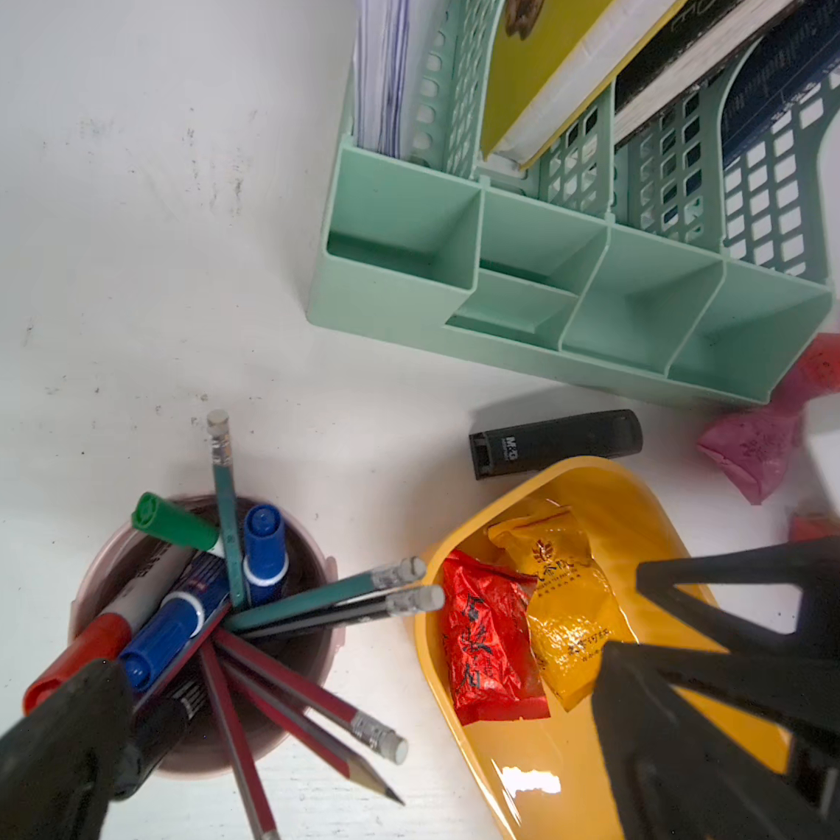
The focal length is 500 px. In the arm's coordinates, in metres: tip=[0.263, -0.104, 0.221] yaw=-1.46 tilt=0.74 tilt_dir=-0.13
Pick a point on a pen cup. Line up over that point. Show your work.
Pen cup: pixel (199, 759)
Where the gripper would land: (310, 607)
Gap right in the picture ≈ -0.037 m
Gap up in the picture ≈ -0.047 m
Picture right, in the arm's axes = (cos(yaw), sin(yaw)) = (cos(-1.46), sin(-1.46)) = (0.111, -0.994)
Picture up, in the arm's axes = (-sin(yaw), cos(yaw)) = (0.994, 0.111)
Move = gap right × picture right + gap up × picture up = -0.037 × (0.111, -0.994) + (-0.047) × (0.994, 0.111) = (-0.051, 0.032) m
New position = tip + move = (0.263, -0.104) + (-0.051, 0.032) = (0.212, -0.072) m
Length of the move = √((-0.051)² + 0.032²) = 0.060 m
Already lined up (within 0.02 m)? 0.060 ≥ 0.02, so no
